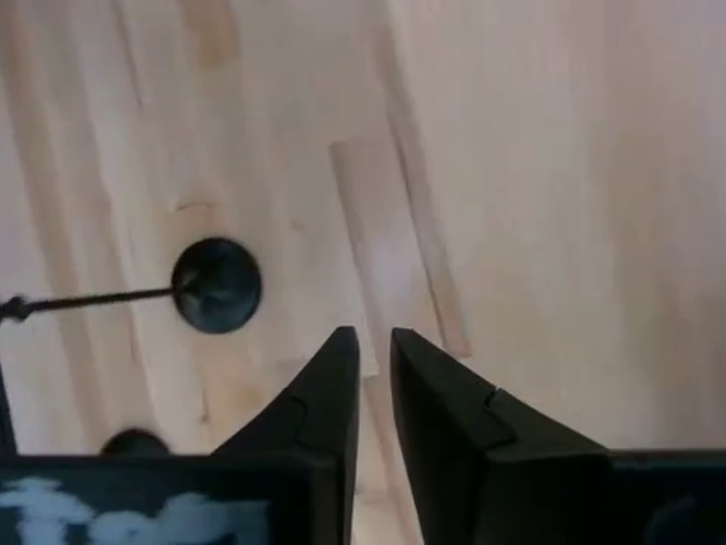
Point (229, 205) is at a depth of 34.5cm.
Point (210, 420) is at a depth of 35.3cm.
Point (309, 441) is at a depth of 6.0cm.
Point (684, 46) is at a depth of 26.3cm.
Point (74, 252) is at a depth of 37.5cm.
